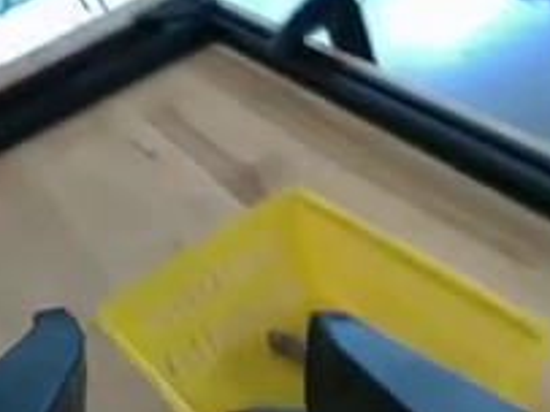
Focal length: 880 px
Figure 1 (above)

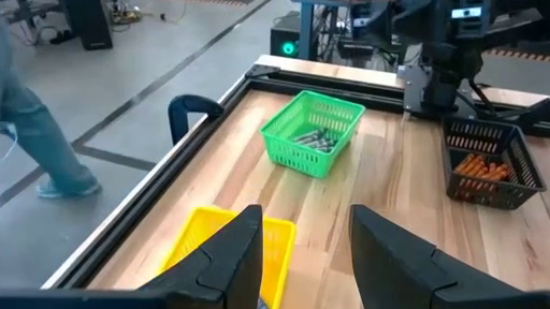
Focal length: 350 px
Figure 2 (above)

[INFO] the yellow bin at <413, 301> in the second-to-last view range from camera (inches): 14.5
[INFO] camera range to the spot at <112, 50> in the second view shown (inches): 124.6
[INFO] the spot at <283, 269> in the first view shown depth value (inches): 16.5
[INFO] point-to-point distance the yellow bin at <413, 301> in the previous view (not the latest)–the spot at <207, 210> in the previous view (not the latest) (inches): 7.3
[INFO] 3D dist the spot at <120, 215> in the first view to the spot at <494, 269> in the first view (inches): 9.1
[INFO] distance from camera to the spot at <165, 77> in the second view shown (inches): 107.8
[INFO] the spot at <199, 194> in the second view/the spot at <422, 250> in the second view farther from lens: spot at <199, 194> in the second view
